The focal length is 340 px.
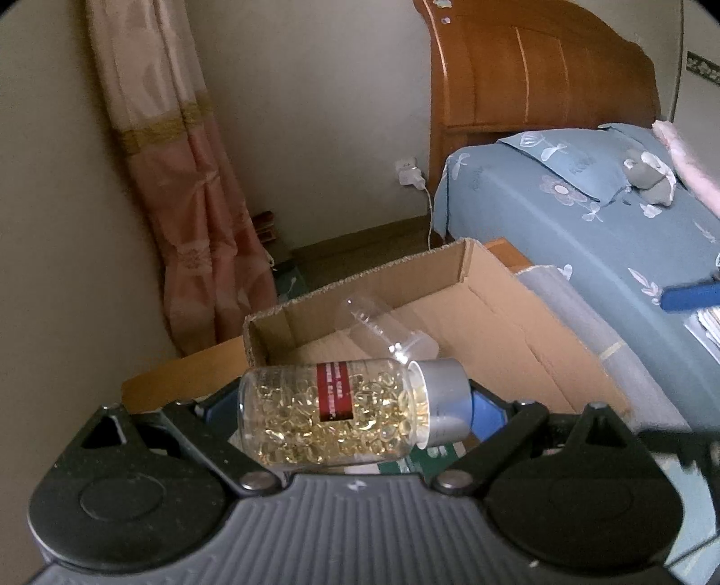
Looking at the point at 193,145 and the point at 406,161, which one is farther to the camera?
the point at 406,161

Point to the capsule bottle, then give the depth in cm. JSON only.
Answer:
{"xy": [342, 410], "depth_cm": 11.5}

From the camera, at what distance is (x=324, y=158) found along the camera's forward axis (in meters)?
1.05

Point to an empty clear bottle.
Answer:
(383, 333)

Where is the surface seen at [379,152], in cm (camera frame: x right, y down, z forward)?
(7.9, -53.0, 111.3)

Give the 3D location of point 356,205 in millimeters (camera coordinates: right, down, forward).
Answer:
(-2, -358, 1229)

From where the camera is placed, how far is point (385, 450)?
11.0 cm

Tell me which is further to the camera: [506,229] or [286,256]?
[286,256]

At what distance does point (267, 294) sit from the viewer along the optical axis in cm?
89.9

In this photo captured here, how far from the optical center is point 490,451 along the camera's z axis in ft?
0.22

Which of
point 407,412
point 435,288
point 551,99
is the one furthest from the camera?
point 551,99

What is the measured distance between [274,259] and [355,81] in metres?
0.63

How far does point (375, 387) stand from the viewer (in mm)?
122

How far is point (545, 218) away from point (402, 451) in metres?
0.77

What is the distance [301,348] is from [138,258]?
519mm

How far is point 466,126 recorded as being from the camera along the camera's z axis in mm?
931

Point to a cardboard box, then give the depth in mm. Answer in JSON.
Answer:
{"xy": [450, 324], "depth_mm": 344}

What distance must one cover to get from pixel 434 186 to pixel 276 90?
0.63m

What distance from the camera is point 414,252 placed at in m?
1.32

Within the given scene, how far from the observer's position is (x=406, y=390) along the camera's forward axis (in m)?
0.12
